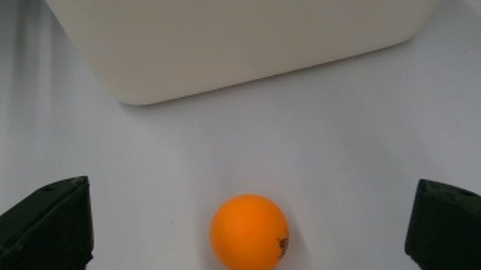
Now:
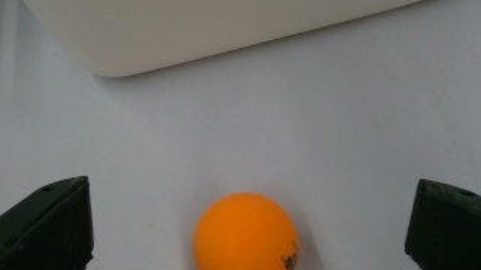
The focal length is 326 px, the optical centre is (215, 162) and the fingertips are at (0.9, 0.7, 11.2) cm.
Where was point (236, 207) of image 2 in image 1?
[242, 203]
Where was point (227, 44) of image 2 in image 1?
[232, 78]
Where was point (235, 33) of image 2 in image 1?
[238, 70]
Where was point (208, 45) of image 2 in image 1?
[216, 80]
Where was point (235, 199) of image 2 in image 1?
[241, 198]
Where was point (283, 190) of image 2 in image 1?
[277, 194]
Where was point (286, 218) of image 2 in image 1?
[280, 212]
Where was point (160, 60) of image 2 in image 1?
[177, 92]
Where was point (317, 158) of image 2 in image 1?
[306, 168]
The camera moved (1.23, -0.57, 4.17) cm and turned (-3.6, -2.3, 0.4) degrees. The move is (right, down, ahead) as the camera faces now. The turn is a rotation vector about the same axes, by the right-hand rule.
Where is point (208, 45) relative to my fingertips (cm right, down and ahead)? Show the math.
In image 1: (216, 80)
Lens distortion: small
Without the rotation = (216, 80) rotated by (3.6, 2.3, -0.4) degrees = (229, 58)
Disparity in x = 229 - 208 = 21 px
Pixels from centre = 229 - 215 = 14 px
Depth = (focal length * move right - pixels from centre * move ahead) / disparity = (326 * 1.23 - 14 * 4.17) / 21 = (400.98 - 58.38) / 21 = 342.6 / 21 = 16.3 cm
Right of the camera = (x - centre x) * depth / focal length = (208 - 215) * 16.3 / 326 = -0.4 cm
Down from the camera = (y - centre y) * depth / focal length = (45 - 162) * 16.3 / 326 = -5.9 cm
Offset = (right, down, depth) - fingertips = (-0.4, -5.9, 16.3) - (0.9, 0.7, 11.2) = (-1.3, -6.6, 5.1) cm
Between the fingers? no
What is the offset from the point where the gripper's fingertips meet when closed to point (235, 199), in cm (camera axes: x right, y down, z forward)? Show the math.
In image 1: (241, 198)
Lens distortion: small
Without the rotation = (241, 198) rotated by (3.6, 2.3, -0.4) degrees = (254, 177)
Disparity in y = 177 - 199 = -22 px
Pixels from centre = 177 - 162 = 15 px
Depth = (focal length * move down - pixels from centre * move ahead) / disparity = (326 * (-0.57) - 15 * 4.17) / (-22) = (-185.82 - 62.55) / (-22) = -248.37 / (-22) = 11.3 cm
Right of the camera = (x - centre x) * depth / focal length = (235 - 215) * 11.3 / 326 = 0.7 cm
Down from the camera = (y - centre y) * depth / focal length = (199 - 162) * 11.3 / 326 = 1.3 cm
Offset = (right, down, depth) - fingertips = (0.7, 1.3, 11.3) - (0.9, 0.7, 11.2) = (-0.2, 0.6, 0.1) cm
Between the fingers? yes
